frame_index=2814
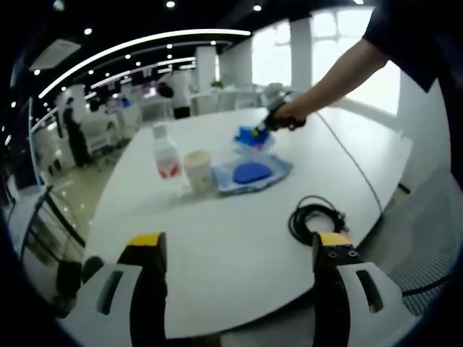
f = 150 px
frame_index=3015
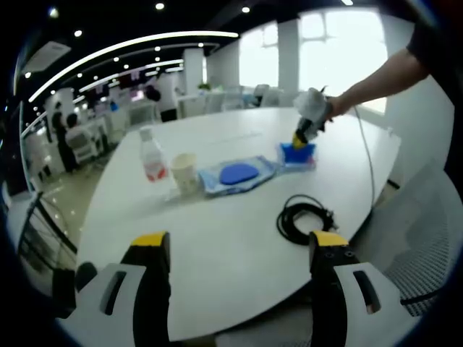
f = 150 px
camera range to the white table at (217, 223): 28.7 cm.
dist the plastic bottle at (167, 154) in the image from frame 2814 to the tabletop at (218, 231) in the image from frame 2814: 18.4 cm.
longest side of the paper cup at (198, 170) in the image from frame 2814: 9.6 cm.
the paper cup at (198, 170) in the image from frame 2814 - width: 5.4 cm.
